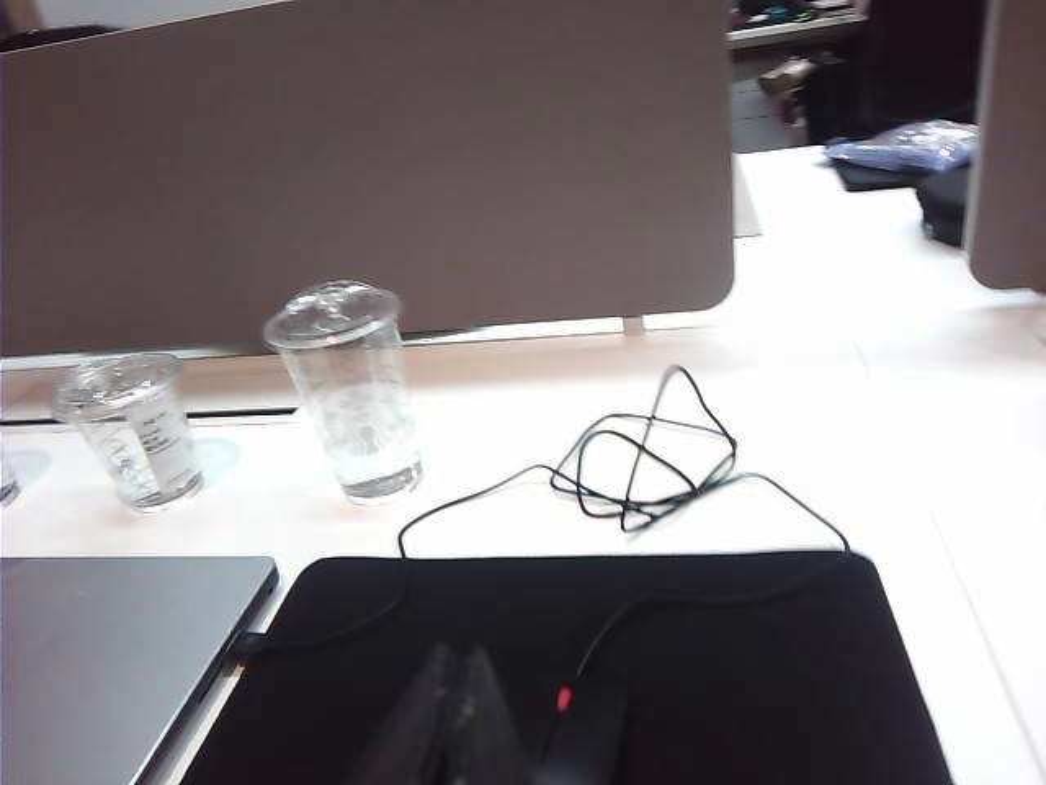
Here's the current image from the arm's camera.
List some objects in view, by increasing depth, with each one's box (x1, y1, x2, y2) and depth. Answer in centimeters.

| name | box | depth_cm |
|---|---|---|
| black mouse pad | [185, 551, 951, 785] | 37.9 |
| silver laptop | [0, 558, 276, 785] | 43.5 |
| clear plastic cup | [263, 281, 422, 505] | 48.8 |
| black cable | [232, 365, 852, 679] | 50.6 |
| clear plastic cup | [52, 353, 203, 512] | 55.6 |
| clear plastic cup | [0, 446, 20, 505] | 65.2 |
| clear plastic bag | [824, 119, 979, 172] | 102.6 |

